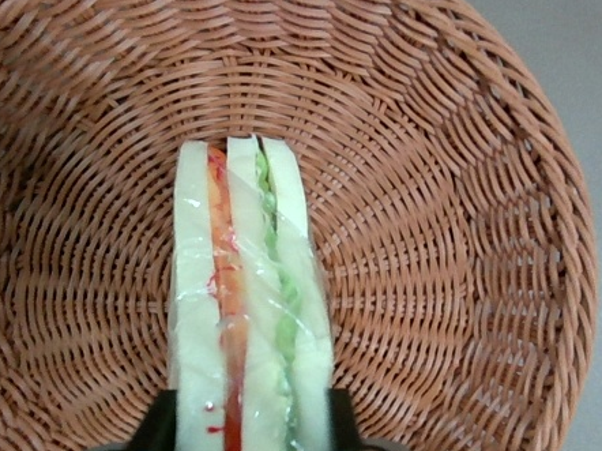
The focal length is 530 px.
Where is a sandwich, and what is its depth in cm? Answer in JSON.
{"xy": [248, 315], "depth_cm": 16.1}
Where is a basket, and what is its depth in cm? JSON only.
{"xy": [42, 113], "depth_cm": 22.7}
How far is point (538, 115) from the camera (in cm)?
20.4
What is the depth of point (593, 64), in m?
0.255
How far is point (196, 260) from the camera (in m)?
0.171
